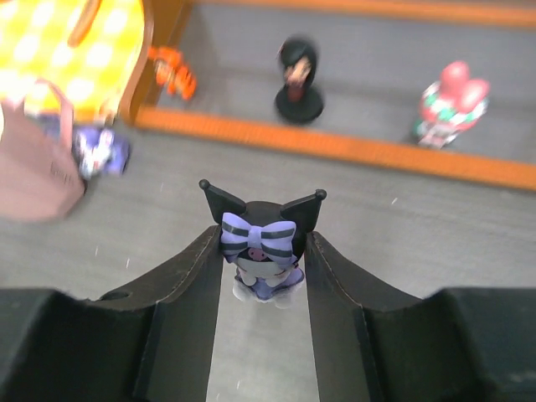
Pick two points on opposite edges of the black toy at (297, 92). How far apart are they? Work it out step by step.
Physical span ≈ 7.4 cm
Opposite edges: (291, 37), (301, 124)
Span in pixels = √((301 - 291)² + (124 - 37)²) = 88 px
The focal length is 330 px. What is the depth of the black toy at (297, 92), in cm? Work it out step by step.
Distance from the camera = focal length · physical span / span in pixels = 330 · 7.4 / 88 = 27.8 cm
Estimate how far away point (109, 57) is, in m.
0.369
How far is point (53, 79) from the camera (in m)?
0.364
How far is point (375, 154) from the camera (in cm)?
28.1
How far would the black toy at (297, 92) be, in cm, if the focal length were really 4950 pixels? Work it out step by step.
Distance from the camera = focal length · physical span / span in pixels = 4950 · 7.4 / 88 = 416.2 cm
